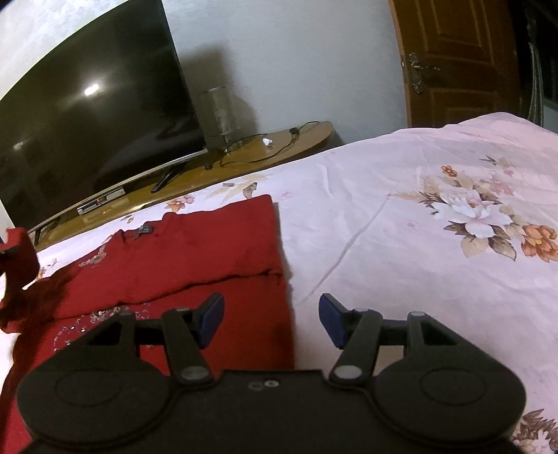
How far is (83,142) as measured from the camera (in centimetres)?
77.2

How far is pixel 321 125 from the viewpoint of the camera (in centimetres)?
103.9

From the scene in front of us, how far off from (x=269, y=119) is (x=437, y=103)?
83.9cm

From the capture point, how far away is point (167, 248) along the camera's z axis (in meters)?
0.355

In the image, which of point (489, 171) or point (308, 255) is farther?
point (489, 171)

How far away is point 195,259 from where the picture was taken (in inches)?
12.39

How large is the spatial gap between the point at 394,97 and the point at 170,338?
55.73 inches

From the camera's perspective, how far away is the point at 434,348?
6.1 centimetres

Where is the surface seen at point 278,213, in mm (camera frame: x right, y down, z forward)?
(6, -35, 371)

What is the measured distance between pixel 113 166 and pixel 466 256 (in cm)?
109.6

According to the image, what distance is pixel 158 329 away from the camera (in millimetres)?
86

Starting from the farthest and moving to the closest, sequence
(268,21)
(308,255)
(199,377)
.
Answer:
1. (268,21)
2. (308,255)
3. (199,377)

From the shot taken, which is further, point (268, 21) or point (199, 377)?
point (268, 21)

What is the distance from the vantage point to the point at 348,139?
1.193 meters

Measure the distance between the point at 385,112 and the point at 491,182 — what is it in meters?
1.021

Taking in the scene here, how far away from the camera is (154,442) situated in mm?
33

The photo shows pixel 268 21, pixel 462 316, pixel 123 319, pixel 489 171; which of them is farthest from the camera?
pixel 268 21

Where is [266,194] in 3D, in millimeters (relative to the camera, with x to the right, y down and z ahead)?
(-12, -66, 389)

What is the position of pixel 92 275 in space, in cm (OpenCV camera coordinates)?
(-29.9, 6.1, 34.9)

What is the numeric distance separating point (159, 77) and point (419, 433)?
993mm

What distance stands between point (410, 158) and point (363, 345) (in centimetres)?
45.7

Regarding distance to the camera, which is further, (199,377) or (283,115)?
(283,115)

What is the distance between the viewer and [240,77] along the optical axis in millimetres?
977
